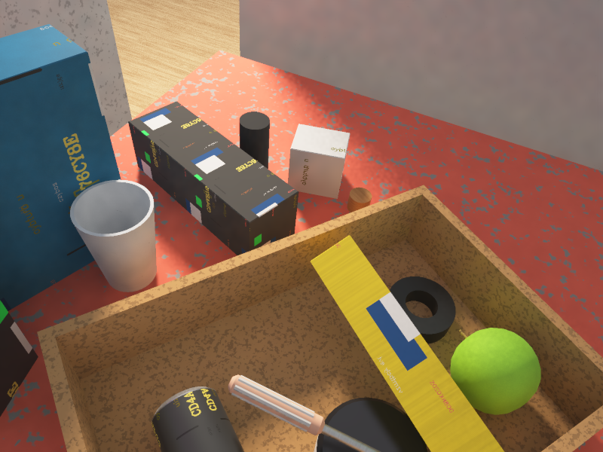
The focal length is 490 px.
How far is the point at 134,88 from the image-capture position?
2107 mm

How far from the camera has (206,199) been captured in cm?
50.7

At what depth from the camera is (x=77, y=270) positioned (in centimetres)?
49.5

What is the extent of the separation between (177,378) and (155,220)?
0.644 ft

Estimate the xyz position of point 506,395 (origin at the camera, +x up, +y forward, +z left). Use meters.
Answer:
(-0.133, 0.379, -0.160)

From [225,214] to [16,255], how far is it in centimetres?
19.0

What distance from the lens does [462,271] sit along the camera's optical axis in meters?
0.487

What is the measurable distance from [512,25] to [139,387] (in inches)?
26.10

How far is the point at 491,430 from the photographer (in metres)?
0.414

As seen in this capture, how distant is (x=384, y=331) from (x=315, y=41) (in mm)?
599

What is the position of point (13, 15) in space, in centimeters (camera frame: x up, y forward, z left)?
(31.0, 71.4, 42.3)

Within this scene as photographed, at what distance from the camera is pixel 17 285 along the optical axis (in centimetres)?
44.8

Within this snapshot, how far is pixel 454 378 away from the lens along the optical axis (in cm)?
40.8

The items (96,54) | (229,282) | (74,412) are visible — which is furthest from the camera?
(96,54)

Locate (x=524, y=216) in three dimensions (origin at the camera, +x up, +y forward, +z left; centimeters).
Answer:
(1.2, 60.1, -27.6)

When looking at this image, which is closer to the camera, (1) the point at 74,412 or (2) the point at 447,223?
(1) the point at 74,412

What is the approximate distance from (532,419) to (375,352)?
0.545 ft

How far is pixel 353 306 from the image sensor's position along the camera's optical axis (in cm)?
39.9

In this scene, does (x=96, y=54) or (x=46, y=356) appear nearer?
(x=46, y=356)

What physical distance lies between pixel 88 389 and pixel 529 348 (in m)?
0.368

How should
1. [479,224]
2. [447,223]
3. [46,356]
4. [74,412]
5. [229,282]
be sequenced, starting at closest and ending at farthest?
[74,412], [46,356], [229,282], [447,223], [479,224]

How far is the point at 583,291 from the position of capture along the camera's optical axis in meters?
0.528
